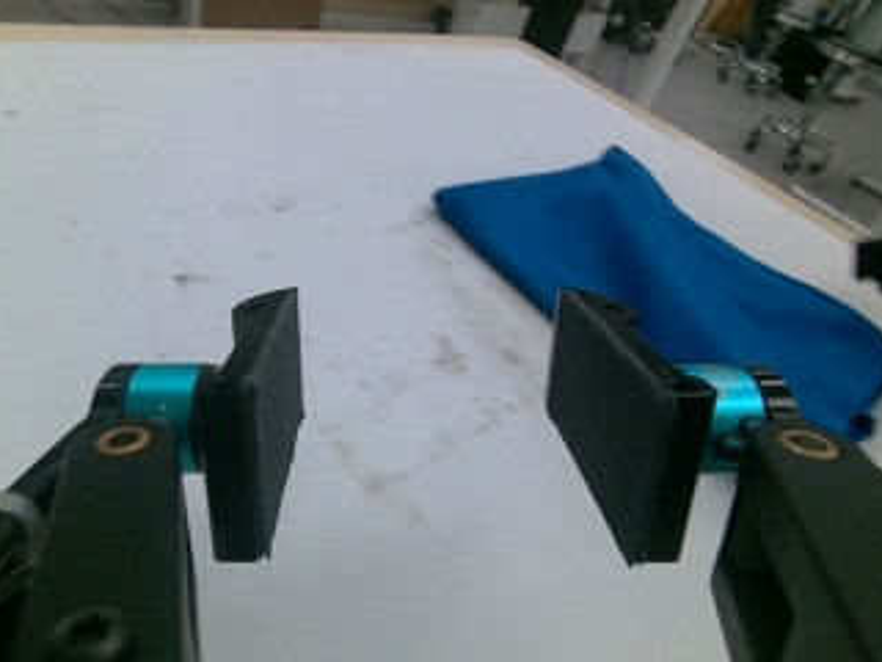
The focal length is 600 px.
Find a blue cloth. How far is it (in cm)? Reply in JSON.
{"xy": [582, 227], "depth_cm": 35.6}
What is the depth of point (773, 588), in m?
0.071
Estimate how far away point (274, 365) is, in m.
0.089
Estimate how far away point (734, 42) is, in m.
3.664
